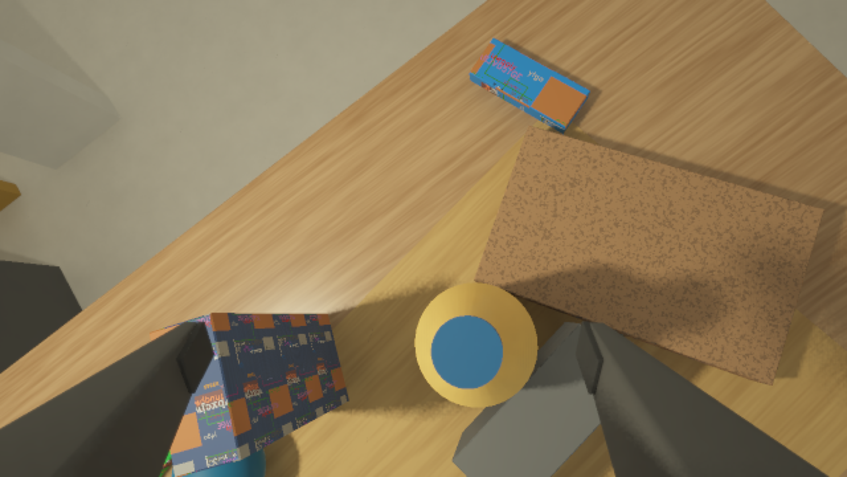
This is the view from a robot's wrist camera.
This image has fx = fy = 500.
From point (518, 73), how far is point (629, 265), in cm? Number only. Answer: 17.6
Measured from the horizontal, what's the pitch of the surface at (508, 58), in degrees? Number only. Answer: 0
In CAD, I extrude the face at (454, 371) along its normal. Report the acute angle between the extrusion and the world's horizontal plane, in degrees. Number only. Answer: 90
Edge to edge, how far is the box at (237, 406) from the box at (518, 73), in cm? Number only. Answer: 23.2
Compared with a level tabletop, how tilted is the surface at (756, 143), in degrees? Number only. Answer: 0
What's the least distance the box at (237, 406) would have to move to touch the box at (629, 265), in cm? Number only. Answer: 12.7
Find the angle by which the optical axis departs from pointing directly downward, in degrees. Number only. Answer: 13
